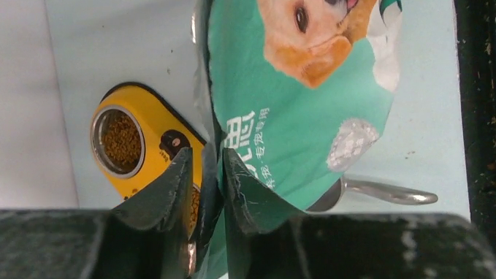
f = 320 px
The axial distance from the jaws to the yellow feeder is 9in.
From the lens, the metal scoop is about 14in away.
To line up with the yellow feeder, the gripper must shift left.
I need to move sideways to line up with the metal scoop, and the move is 8in right.
